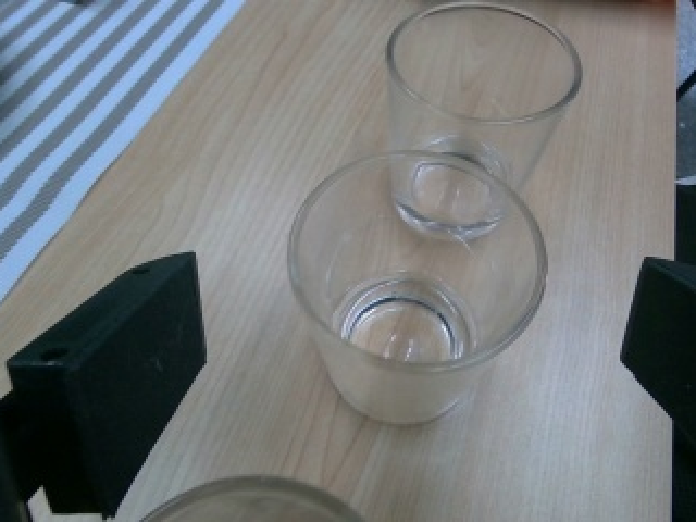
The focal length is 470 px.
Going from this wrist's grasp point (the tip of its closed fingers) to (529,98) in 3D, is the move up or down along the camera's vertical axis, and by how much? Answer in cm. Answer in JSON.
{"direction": "up", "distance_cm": 8.1}

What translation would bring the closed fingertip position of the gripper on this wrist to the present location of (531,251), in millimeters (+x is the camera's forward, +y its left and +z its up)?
(22, -38, 10)

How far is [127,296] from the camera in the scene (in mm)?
78

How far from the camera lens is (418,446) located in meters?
0.186

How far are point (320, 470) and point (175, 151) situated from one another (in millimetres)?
190

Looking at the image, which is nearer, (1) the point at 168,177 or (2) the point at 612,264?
(2) the point at 612,264

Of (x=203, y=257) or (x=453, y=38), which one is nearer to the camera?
(x=453, y=38)

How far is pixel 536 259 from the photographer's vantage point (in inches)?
5.18

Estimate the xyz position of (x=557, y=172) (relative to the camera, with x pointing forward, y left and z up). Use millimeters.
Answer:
(254, -116, 49)

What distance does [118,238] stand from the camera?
244 millimetres

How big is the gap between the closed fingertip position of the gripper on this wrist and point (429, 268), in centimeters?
9.8

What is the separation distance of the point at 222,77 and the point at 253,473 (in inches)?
9.28

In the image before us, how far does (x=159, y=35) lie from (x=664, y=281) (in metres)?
0.345

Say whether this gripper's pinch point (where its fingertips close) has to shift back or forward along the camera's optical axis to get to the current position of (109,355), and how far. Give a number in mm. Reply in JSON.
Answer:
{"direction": "back", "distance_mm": 45}

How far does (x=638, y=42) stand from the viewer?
310 millimetres

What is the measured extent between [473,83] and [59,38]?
283 millimetres

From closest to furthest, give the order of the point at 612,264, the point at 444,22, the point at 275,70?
the point at 444,22 < the point at 612,264 < the point at 275,70

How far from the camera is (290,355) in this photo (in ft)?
0.684

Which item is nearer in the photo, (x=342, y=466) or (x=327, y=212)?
(x=327, y=212)

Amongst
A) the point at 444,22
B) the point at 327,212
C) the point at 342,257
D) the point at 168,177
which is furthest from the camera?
the point at 168,177

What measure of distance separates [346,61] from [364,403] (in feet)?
0.742

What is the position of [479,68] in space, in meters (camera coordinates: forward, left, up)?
(0.218, -0.062, 0.090)

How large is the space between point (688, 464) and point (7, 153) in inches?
14.57

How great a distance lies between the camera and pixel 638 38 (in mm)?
313

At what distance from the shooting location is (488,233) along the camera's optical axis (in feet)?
0.520

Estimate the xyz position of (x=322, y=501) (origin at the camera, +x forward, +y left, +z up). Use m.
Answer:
(0.103, 0.005, -0.053)

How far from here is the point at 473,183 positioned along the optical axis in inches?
5.90
